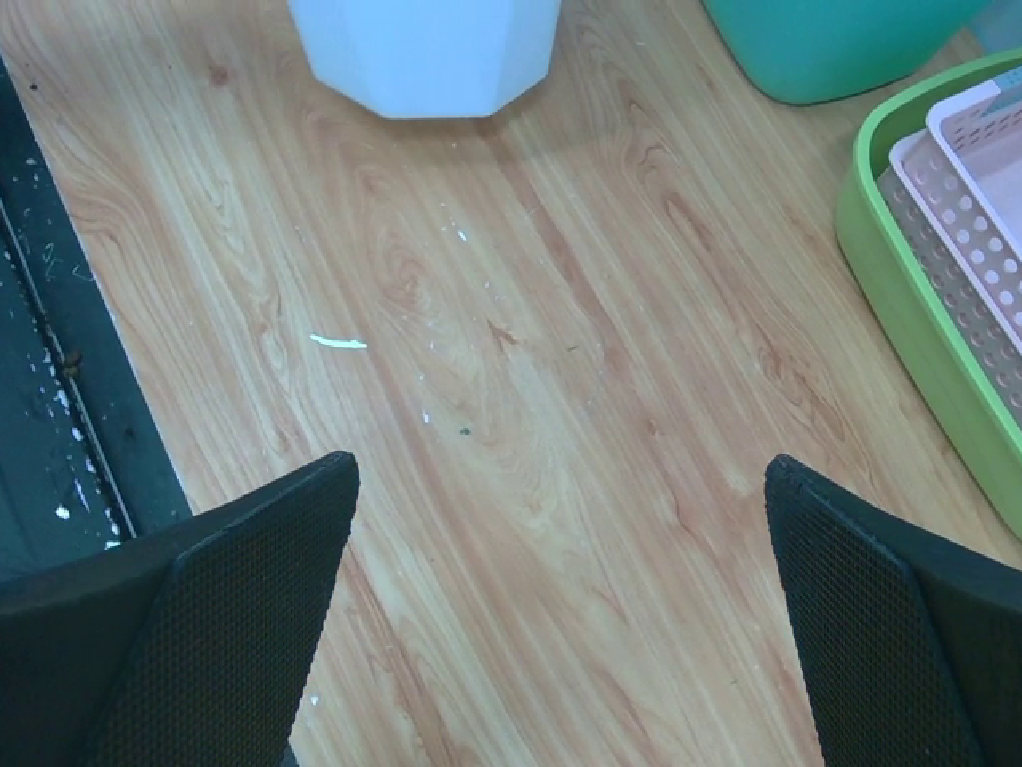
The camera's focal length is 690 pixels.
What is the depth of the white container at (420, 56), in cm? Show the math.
True size: about 14.7 cm
Opposite edges: (308, 59), (550, 59)
Size in the image = 550 - 308 = 242 px
Distance from the camera = focal length * true size / size in the image = 690 * 14.7 / 242 = 41.9 cm
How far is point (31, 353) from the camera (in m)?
0.387
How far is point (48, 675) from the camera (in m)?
0.065
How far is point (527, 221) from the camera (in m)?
0.468
